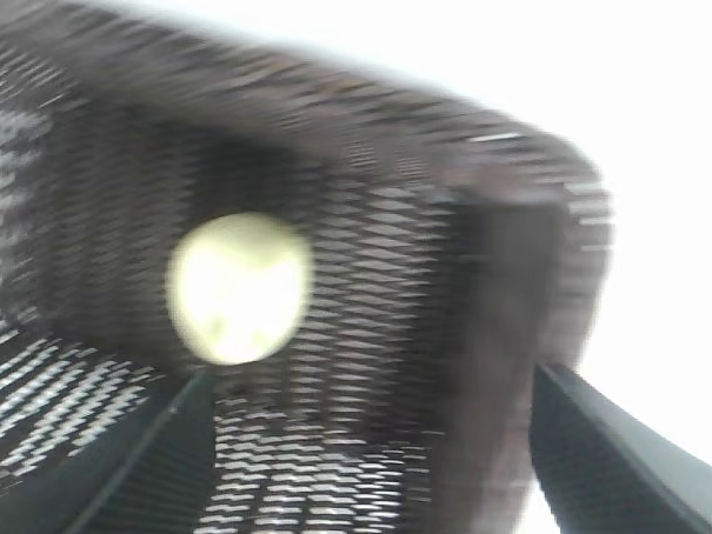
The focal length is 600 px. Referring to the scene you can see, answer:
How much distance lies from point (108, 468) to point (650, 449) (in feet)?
0.246

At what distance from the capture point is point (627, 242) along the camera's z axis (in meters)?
0.235

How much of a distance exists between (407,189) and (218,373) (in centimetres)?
12.6

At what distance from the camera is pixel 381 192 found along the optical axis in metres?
0.267

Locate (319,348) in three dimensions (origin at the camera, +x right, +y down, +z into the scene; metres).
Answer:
(-0.017, 0.038, 0.281)

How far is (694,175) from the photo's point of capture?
0.746 feet

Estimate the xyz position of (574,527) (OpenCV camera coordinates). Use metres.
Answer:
(0.037, 0.044, 0.103)

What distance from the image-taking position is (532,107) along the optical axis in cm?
23.5

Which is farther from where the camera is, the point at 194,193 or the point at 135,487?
the point at 194,193

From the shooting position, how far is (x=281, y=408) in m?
0.287

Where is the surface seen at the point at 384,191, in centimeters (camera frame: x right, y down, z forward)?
(1.2, -3.4, 26.7)

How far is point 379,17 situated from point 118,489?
0.706 feet

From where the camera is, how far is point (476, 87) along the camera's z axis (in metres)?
0.240

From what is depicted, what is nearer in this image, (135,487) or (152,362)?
(135,487)

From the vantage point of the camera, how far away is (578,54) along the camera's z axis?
0.231 metres

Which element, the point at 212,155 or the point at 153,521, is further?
the point at 212,155

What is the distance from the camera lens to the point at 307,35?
0.253 metres

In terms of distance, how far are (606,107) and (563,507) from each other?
171 millimetres

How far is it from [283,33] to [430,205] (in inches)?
3.77

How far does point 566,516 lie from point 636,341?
0.153m

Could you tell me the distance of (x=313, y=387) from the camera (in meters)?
0.284
